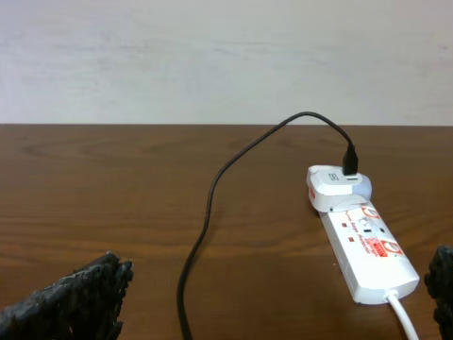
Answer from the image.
How far forward of the tool tip is the socket seen at (370, 248), along the tool axis? (in cm)
18
how much do we shift the wrist sideways to center the fingers on the socket seen at (370, 248)
(in cm)
right by 10
